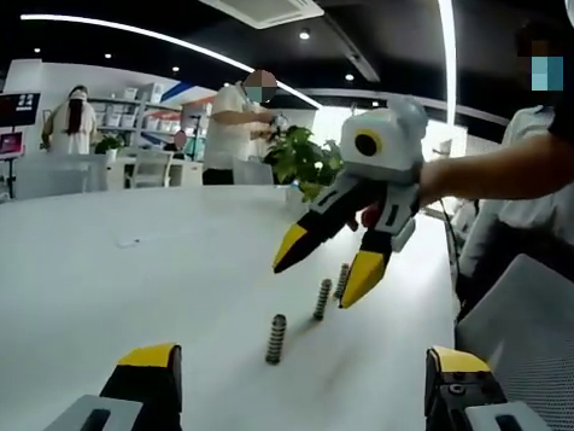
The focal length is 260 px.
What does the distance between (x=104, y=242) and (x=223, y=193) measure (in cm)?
78.9

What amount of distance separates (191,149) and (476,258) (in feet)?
13.965

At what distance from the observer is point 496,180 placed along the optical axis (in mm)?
233

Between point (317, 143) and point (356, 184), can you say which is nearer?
point (356, 184)

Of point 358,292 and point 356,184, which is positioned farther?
point 356,184

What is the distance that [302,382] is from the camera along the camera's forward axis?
0.683ft

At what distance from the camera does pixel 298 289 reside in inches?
15.80

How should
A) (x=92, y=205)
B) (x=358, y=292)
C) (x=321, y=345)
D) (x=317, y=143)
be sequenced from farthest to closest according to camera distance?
(x=317, y=143) → (x=92, y=205) → (x=321, y=345) → (x=358, y=292)

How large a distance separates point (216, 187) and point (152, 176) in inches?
73.35

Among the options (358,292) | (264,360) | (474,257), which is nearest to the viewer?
(358,292)

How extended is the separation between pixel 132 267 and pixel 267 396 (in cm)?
31.0

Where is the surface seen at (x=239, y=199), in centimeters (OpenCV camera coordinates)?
(-20.7, -6.9, 108.5)

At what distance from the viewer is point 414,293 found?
16.83 inches

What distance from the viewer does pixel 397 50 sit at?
3.040 metres

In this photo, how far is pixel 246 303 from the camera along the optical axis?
33.6 centimetres

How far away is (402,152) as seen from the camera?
20.5cm

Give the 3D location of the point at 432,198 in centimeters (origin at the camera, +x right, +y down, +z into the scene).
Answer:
(16.2, -2.1, 25.1)

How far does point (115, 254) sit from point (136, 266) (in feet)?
0.235

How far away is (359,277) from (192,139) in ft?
14.347

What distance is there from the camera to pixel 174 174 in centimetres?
306.2

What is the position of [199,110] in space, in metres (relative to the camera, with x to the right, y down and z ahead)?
(-1.472, -1.749, 3.800)

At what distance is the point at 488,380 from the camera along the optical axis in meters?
0.055

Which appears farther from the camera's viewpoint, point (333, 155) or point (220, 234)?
point (333, 155)
